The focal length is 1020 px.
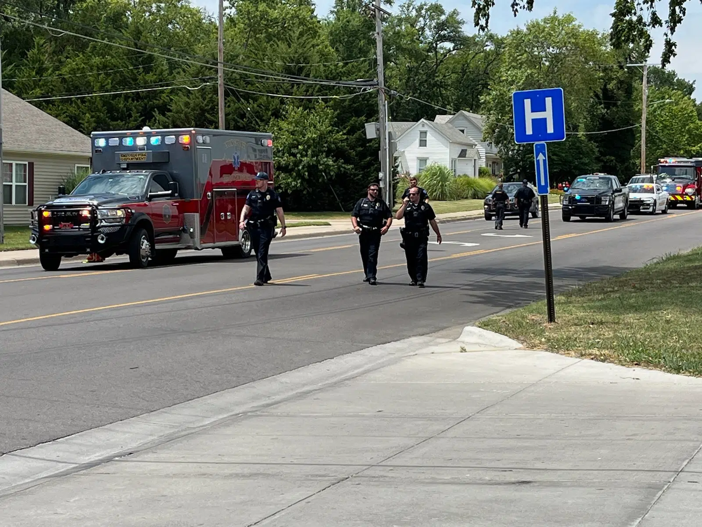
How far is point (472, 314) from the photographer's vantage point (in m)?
14.5

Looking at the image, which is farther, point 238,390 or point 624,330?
point 624,330

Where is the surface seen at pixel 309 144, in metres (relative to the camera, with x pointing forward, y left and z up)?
(50.81, 2.09, 5.95)

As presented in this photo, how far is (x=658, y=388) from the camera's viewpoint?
879cm

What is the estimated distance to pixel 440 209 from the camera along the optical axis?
52625 millimetres

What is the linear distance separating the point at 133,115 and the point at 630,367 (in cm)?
5066

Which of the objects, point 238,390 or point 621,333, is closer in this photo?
point 238,390

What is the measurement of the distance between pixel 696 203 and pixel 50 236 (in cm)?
4536

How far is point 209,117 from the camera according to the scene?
5359cm

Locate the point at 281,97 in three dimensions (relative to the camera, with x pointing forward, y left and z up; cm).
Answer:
(5412, 372, 884)

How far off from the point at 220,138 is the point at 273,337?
12166 mm

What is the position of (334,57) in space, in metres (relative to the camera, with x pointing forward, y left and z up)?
(60.44, 0.98, 12.22)

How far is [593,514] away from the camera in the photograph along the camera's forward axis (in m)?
5.23

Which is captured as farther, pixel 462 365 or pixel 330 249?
pixel 330 249

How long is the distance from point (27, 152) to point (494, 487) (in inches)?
1371

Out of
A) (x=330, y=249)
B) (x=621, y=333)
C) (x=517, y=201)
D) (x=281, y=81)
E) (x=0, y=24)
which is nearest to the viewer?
(x=621, y=333)

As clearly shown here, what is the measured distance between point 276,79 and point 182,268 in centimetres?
3468

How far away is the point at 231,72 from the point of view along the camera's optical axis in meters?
55.2

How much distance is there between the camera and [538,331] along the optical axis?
11734 millimetres

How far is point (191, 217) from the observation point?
74.4 ft

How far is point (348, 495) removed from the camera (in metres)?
5.72

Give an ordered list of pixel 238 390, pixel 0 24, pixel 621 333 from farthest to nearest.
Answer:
pixel 0 24
pixel 621 333
pixel 238 390

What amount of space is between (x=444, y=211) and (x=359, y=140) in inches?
222
